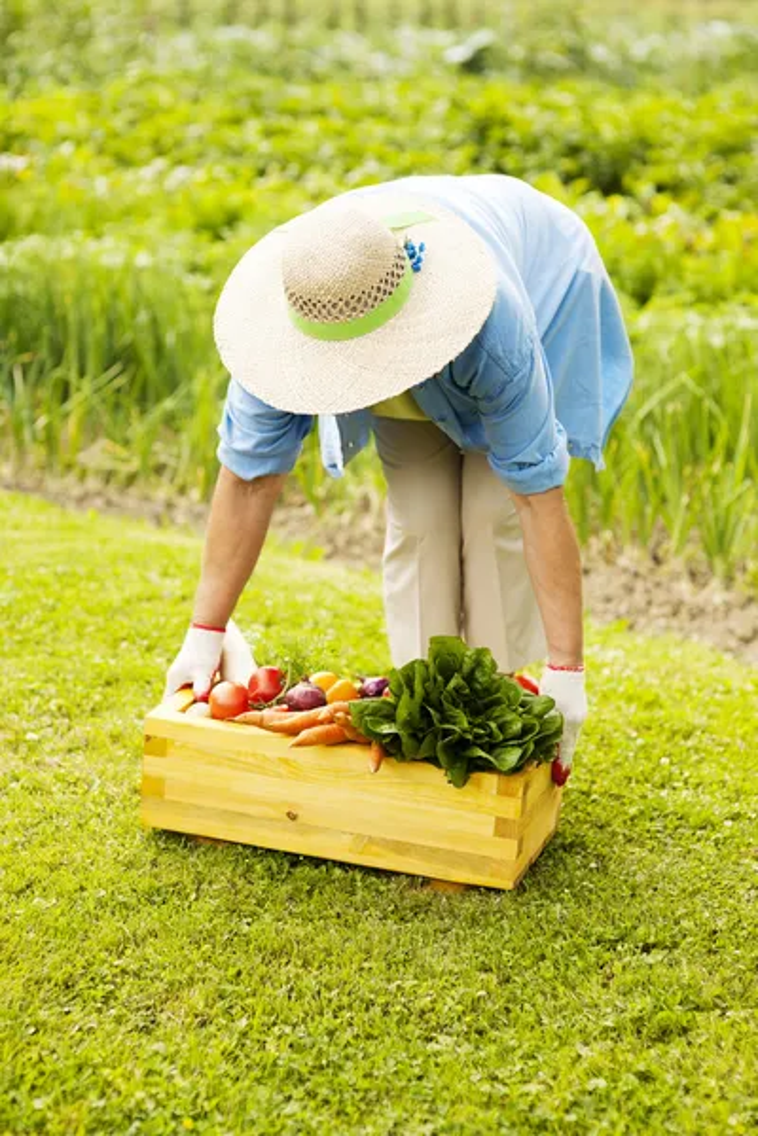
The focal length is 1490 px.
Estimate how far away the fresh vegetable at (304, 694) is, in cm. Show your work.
Endpoints: (283, 699), (325, 699)
Real size ≈ 8.6 cm
Apparent size = 325 − 283 = 42 px
Depth = focal length × real size / apparent size = 1490 × 8.6 / 42 = 305.1 cm
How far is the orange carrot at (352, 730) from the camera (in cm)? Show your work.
Endpoints: (341, 711), (367, 745)
Real size ≈ 8.1 cm
Apparent size = √((367 − 341)² + (745 − 711)²) = 43 px
Depth = focal length × real size / apparent size = 1490 × 8.1 / 43 = 280.7 cm
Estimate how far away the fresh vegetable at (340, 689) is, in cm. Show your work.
Endpoints: (325, 694), (359, 694)
Real size ≈ 6.8 cm
Apparent size = 359 − 325 = 34 px
Depth = focal length × real size / apparent size = 1490 × 6.8 / 34 = 298.0 cm
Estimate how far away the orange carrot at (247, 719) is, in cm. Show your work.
Endpoints: (234, 716), (262, 721)
Real size ≈ 5.5 cm
Apparent size = √((262 − 234)² + (721 − 716)²) = 28 px
Depth = focal length × real size / apparent size = 1490 × 5.5 / 28 = 292.7 cm
